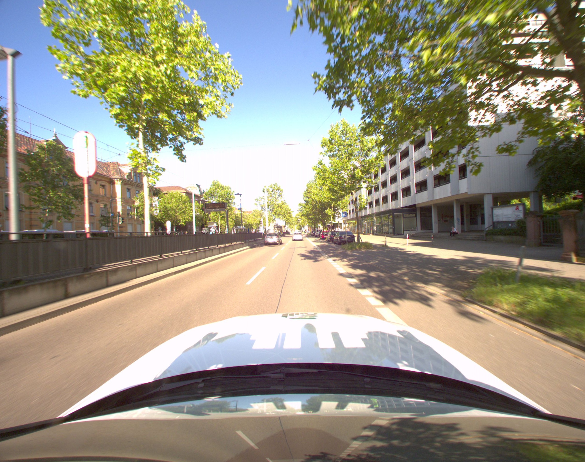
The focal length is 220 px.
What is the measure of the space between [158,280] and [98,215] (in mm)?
52280

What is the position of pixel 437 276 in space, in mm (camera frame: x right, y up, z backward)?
(4161, -1377, -6461)

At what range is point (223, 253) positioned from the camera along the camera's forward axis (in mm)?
13340

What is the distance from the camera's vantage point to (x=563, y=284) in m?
4.09

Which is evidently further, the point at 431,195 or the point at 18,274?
the point at 431,195

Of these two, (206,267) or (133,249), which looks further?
(206,267)

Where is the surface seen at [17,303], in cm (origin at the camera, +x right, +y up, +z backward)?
(-494, -129, -388)

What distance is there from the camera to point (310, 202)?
4215 cm

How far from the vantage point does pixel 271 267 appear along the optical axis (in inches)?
356

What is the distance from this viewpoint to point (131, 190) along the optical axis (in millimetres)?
50964

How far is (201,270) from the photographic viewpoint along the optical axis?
845cm

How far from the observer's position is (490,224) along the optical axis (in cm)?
1982

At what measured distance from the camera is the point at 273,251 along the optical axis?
16194 mm

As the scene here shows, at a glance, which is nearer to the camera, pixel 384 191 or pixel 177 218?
pixel 384 191

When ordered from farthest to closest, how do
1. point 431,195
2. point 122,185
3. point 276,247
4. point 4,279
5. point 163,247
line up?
point 122,185
point 431,195
point 276,247
point 163,247
point 4,279

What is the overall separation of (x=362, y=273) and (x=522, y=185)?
2249cm

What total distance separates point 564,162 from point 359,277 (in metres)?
21.5

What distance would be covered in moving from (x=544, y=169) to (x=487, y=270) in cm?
2063

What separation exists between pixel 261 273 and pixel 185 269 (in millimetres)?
3238

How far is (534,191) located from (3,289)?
31300 millimetres

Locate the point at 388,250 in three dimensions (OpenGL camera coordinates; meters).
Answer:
(6.22, -1.37, -14.75)

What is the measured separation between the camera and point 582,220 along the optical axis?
7683 millimetres

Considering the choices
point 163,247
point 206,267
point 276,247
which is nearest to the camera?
point 163,247
